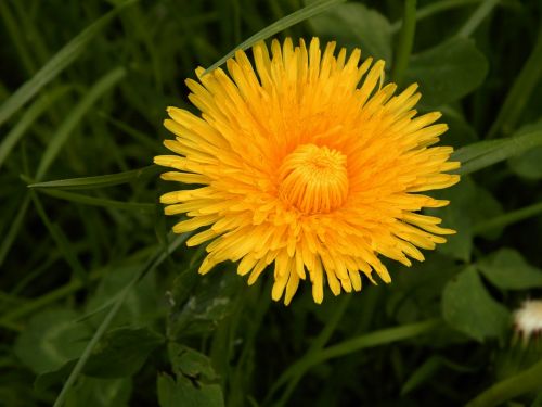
Measure how far the grass blade at column 355, row 346 and the flower center at column 313, row 179 are from each other. Report lengths in cm. Digits only.
Answer:
3.4
Report the depth value at the grass blade at column 355, row 346. Report lengths in cm. Digits only.
Answer:
18.4
Give me the depth of the flower center. Report lengths in cm. Digits only.
Answer:
16.3
